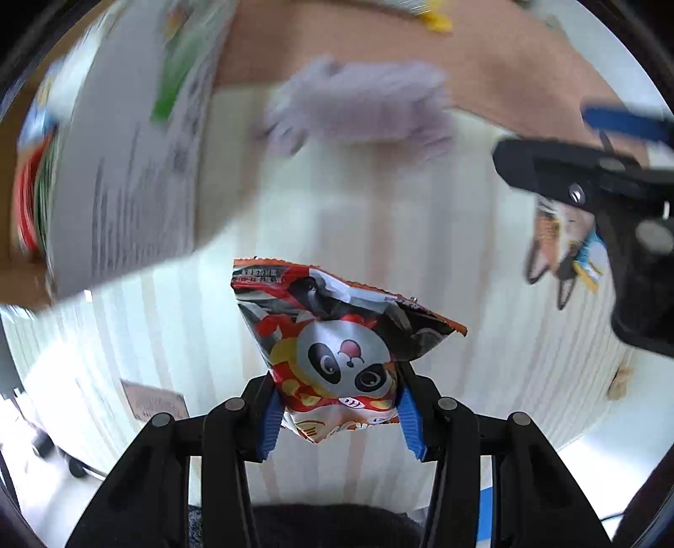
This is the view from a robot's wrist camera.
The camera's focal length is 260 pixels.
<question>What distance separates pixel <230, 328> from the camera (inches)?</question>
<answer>6in</answer>
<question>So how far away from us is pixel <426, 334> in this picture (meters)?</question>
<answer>0.10m</answer>
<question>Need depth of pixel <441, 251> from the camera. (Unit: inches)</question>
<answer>6in</answer>
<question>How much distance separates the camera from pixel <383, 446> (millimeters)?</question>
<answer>194mm</answer>
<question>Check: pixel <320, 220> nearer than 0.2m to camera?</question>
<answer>yes</answer>
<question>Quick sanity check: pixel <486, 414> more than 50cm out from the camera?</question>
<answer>no</answer>
